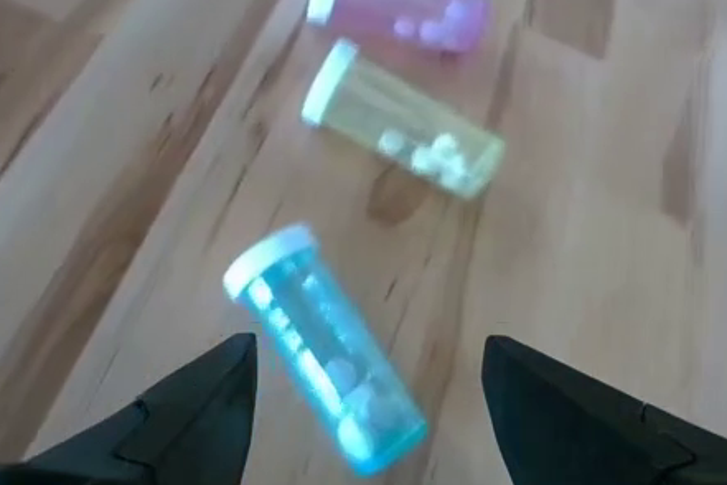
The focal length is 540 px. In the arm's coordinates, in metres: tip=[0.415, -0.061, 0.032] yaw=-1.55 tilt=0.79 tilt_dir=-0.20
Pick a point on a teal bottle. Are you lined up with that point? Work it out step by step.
Teal bottle: at (328, 350)
Where the gripper would land if lowered vertically: (345, 390)
Offset right in the image ≈ -0.005 m
Offset up in the image ≈ 0.009 m
Image right, in the arm's axes = (cos(yaw), sin(yaw)) = (cos(-1.55), sin(-1.55)) = (0.021, -1.000)
Image up, in the arm's axes = (-sin(yaw), cos(yaw)) = (1.000, 0.021)
Move = offset right * image right + offset up * image up = -0.005 * (0.021, -1.000) + 0.009 * (1.000, 0.021) = (0.009, 0.005) m
Target = tip + move = (0.415, -0.061) + (0.009, 0.005) = (0.424, -0.056) m
Length of the move = sqrt(0.009^2 + 0.005^2) = 0.010 m
Lined up (within 0.02 m)? 0.010 < 0.02, so yes
